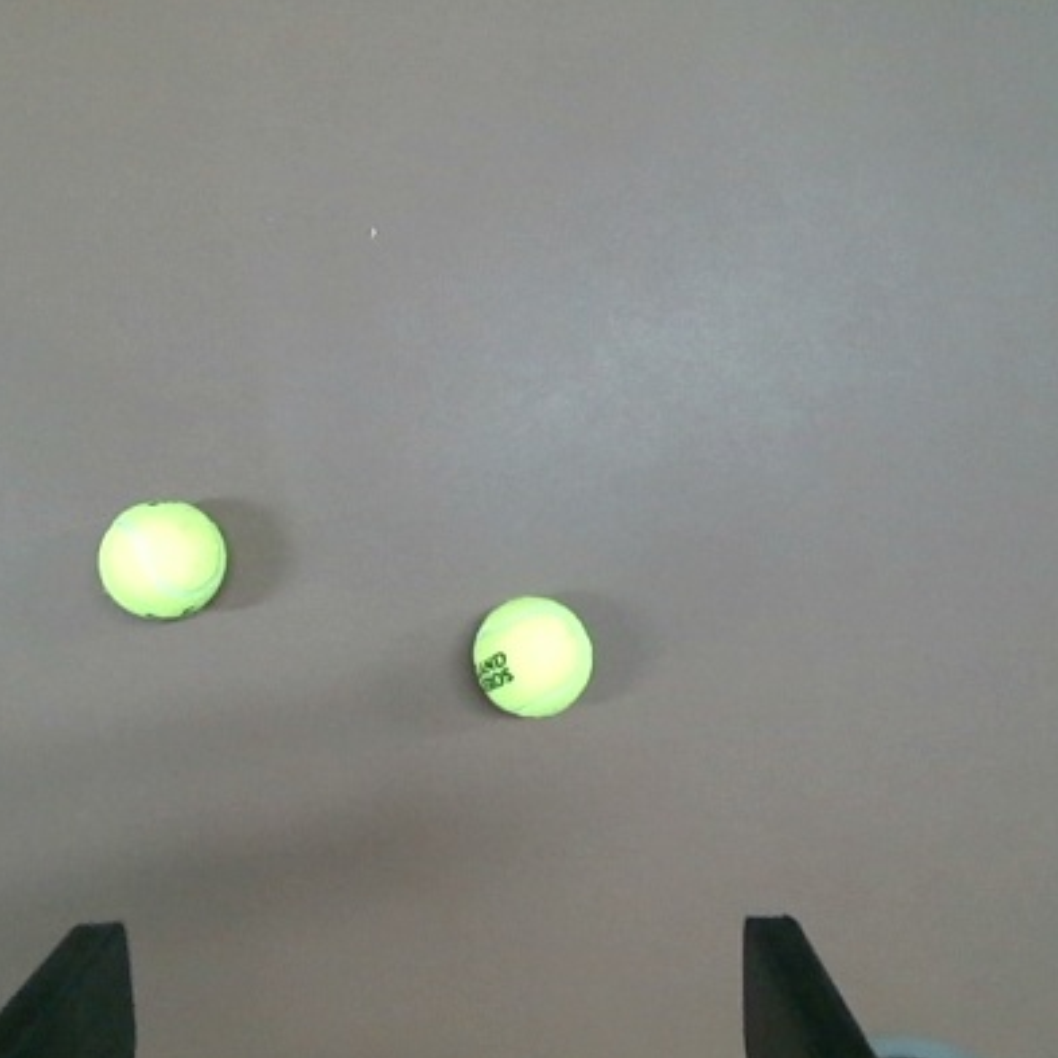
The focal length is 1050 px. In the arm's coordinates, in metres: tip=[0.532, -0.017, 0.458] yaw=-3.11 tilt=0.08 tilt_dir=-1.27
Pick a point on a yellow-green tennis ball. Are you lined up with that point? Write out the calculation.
Yellow-green tennis ball: pixel (534, 647)
Spot straight below the gripper: (497, 637)
Error right in the image ≈ 0.021 m
Error up in the image ≈ -0.005 m
Image right, in the arm's axes = (cos(yaw), sin(yaw)) = (cos(-3.11), sin(-3.11)) = (-1.000, -0.032)
Image up, in the arm's axes = (-sin(yaw), cos(yaw)) = (0.032, -1.000)
Move = error right × image right + error up × image up = 0.021 × (-1.000, -0.032) + (-0.005) × (0.032, -1.000) = (-0.021, 0.004) m
Goal = tip + move = (0.532, -0.017) + (-0.021, 0.004) = (0.511, -0.013) m
Length of the move = √((-0.021)² + 0.004²) = 0.021 m
Lined up (within 0.02 m)? 0.021 ≥ 0.02, so no
